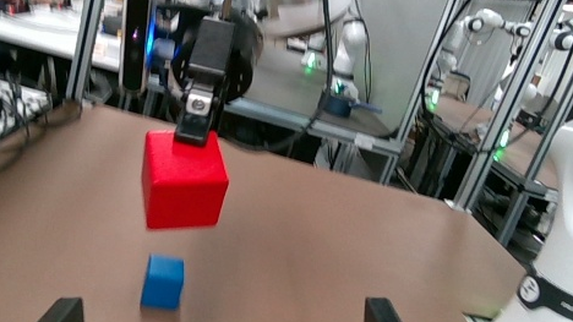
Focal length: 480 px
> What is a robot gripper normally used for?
It is used for grasping, holding and moving objects.
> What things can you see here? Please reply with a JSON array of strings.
["red block", "blue block", "brown table", "black robot gripper", "white robot arms", "metal frame", "black cables", "green lights"]
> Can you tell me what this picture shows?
A black robot gripper is at a red block above a brown table with a smaller blue block on it, while white robot arms and metal frames fill the background.
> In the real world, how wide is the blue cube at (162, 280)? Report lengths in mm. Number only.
51
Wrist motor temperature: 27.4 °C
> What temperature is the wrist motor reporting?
The wrist motor is reporting 27.4 °C.
